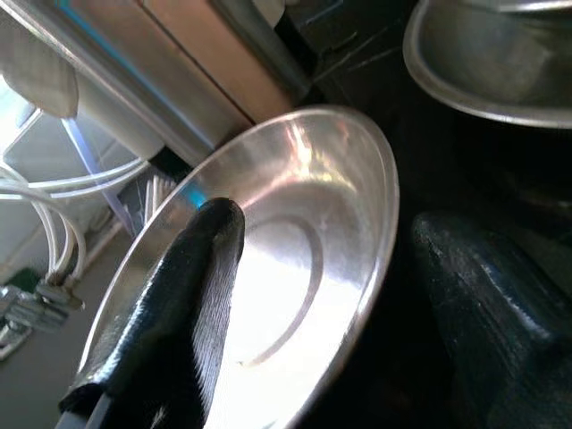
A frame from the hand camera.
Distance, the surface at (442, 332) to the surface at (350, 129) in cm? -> 10.0 centimetres.
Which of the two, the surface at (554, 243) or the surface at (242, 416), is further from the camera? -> The surface at (242, 416).
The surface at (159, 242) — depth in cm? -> 24.7 centimetres.
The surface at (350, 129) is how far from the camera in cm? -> 15.7 centimetres.
